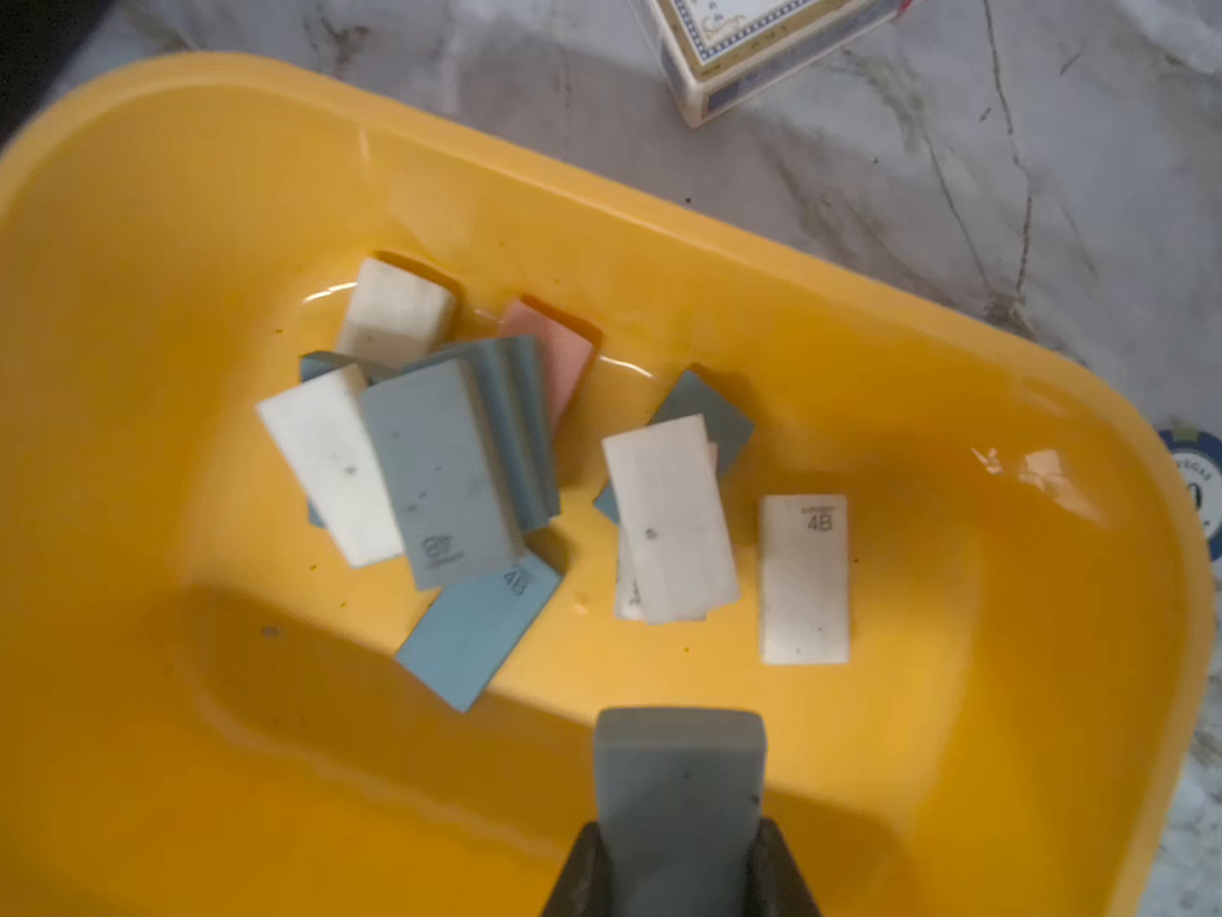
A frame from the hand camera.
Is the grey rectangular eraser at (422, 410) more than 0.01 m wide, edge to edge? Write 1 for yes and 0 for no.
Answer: 1
